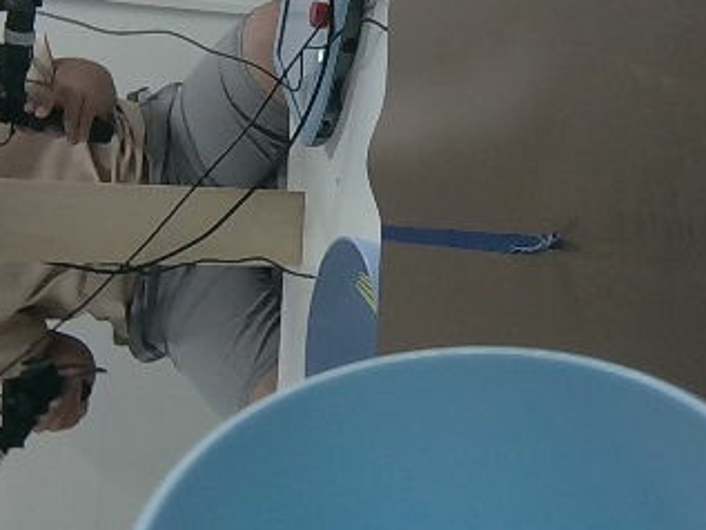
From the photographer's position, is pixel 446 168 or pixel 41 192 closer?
pixel 446 168

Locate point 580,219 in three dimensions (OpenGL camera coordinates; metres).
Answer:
(0.096, 0.019, -0.433)

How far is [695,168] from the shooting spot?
0.358 meters

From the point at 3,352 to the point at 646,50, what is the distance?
1.423 m

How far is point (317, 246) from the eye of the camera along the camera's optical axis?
1.197 m

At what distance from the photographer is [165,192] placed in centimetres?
121.4

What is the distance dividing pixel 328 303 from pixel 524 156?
393 mm

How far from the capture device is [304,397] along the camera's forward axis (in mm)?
203

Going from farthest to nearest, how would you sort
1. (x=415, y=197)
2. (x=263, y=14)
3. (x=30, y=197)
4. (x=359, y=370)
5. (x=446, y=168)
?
1. (x=263, y=14)
2. (x=30, y=197)
3. (x=415, y=197)
4. (x=446, y=168)
5. (x=359, y=370)

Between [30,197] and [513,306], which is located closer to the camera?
[513,306]

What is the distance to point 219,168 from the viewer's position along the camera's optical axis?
4.938 ft

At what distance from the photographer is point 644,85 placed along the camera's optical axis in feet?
1.272

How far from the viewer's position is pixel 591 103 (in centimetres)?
42.6

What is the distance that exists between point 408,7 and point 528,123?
18.7cm

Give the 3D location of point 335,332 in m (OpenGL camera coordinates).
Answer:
(-0.014, -0.055, -0.857)

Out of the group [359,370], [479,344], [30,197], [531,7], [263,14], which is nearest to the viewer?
[359,370]

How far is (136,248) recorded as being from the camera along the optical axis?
1.211m

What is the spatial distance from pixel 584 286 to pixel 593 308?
0.43 inches

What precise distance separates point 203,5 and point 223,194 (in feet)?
4.639

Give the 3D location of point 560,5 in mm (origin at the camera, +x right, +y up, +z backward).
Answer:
(92, 115, -451)

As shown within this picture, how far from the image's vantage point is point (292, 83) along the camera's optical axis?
3.931ft

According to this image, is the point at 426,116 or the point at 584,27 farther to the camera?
the point at 426,116

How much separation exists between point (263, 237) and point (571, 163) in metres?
0.825
